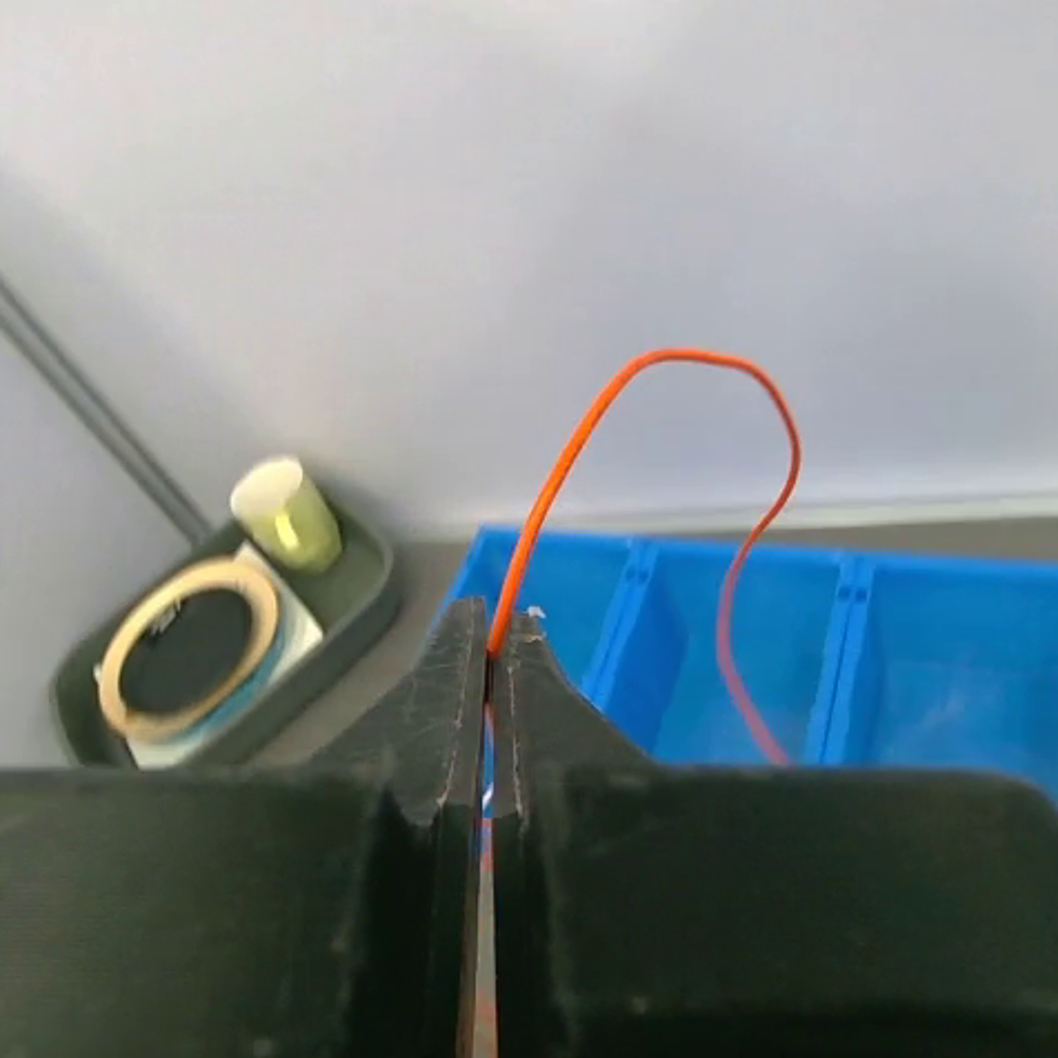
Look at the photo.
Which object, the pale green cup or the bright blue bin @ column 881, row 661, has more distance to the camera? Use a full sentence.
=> Of the pair the pale green cup and the bright blue bin @ column 881, row 661, the one farther out is the pale green cup.
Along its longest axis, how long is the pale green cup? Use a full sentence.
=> The real-world length of the pale green cup comes to approximately 12.4 centimeters.
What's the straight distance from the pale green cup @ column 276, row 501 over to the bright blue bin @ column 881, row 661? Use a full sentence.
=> A string stretched from the pale green cup @ column 276, row 501 to the bright blue bin @ column 881, row 661 would measure 56.6 centimeters.
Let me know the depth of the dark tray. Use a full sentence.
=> The range from the camera to the dark tray is 79.7 centimeters.
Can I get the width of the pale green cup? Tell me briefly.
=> The pale green cup has a width of 7.8 centimeters.
